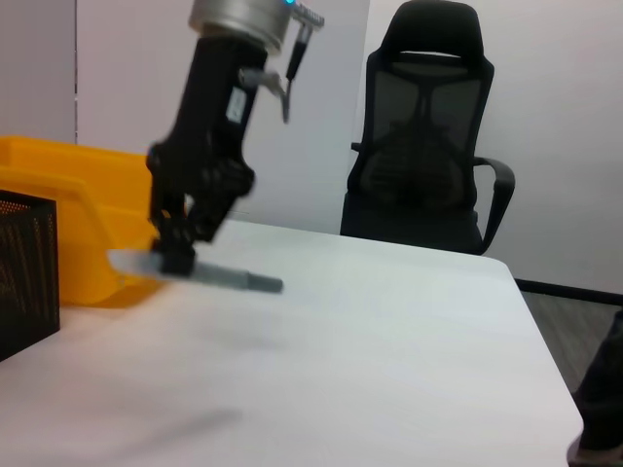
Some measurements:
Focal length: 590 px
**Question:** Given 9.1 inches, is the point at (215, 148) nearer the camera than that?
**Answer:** Nope.

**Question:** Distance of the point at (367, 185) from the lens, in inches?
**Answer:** Roughly 92.0 inches.

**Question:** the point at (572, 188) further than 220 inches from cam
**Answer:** Nope.

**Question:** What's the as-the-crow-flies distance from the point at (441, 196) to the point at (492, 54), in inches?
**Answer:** Roughly 27.8 inches.

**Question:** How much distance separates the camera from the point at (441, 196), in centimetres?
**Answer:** Roughly 228.5 centimetres.

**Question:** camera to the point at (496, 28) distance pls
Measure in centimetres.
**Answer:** Roughly 248.8 centimetres.

